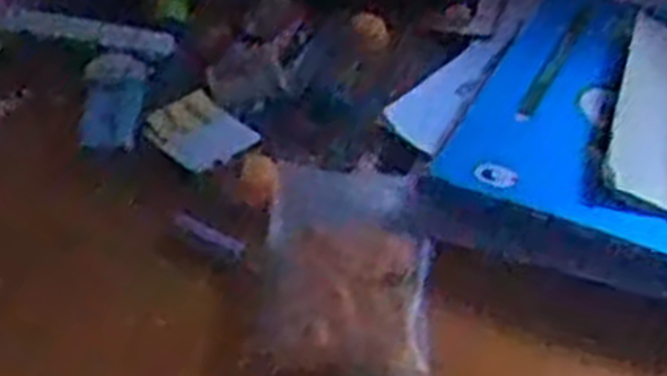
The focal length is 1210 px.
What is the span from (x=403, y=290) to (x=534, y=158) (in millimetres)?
94

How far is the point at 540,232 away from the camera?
47.3 cm

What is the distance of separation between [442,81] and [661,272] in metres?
0.15

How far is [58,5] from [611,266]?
295 millimetres

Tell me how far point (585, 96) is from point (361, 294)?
6.37 inches

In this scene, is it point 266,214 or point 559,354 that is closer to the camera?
point 559,354

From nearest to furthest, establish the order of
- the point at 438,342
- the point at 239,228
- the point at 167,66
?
the point at 438,342
the point at 239,228
the point at 167,66

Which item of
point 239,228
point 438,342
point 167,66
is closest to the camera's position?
point 438,342

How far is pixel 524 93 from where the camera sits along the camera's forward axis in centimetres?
54.6

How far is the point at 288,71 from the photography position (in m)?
0.55

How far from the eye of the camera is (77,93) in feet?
1.78

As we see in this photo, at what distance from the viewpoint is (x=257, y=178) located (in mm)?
511

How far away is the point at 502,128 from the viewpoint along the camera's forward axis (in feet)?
1.72

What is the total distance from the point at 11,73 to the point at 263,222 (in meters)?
0.15

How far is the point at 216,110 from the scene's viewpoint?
0.54 metres

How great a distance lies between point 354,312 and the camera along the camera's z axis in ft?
1.49

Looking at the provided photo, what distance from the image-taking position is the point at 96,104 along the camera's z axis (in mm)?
539

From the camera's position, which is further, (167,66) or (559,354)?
(167,66)

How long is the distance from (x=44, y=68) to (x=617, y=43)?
0.27m

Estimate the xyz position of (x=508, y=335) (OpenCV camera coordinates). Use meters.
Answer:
(0.066, 0.055, 0.454)

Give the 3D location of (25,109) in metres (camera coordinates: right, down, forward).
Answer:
(-0.136, -0.035, 0.538)

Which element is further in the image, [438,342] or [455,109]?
[455,109]

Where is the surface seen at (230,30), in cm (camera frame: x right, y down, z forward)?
(-4.8, -7.4, 57.0)
